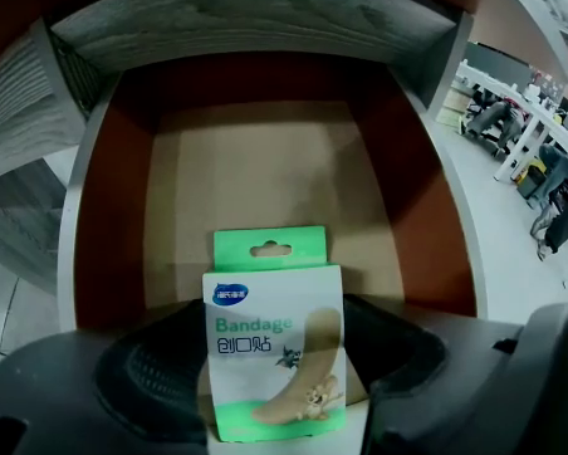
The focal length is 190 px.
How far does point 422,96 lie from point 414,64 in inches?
0.91

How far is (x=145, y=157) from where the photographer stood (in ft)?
0.373

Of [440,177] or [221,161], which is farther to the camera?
[221,161]

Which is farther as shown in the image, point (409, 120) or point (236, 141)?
point (236, 141)

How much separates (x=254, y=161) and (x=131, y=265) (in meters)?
0.107

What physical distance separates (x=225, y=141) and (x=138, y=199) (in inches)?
3.01

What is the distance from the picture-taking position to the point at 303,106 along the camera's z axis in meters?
0.146

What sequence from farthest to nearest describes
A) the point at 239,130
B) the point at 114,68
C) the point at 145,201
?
the point at 239,130 → the point at 145,201 → the point at 114,68

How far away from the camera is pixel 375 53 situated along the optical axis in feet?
0.274

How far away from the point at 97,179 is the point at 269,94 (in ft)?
0.460

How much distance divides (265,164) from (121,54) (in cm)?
11.5

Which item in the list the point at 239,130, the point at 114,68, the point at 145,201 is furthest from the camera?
the point at 239,130

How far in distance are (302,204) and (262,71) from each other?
10.6 cm

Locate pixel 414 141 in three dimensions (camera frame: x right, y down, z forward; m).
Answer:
(0.077, -0.048, 0.094)

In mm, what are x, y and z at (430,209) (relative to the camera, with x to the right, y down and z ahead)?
(82, -8, 93)

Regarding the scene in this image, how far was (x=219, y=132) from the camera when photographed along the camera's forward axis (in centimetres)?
13.3

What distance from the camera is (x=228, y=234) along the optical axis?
10.9 centimetres

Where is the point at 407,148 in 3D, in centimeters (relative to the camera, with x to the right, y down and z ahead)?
(7.6, -4.6, 10.0)

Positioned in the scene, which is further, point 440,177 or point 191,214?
point 191,214

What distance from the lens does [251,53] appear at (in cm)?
9.9

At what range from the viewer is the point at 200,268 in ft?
0.366

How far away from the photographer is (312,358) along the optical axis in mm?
98

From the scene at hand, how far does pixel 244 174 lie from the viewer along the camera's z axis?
0.128m
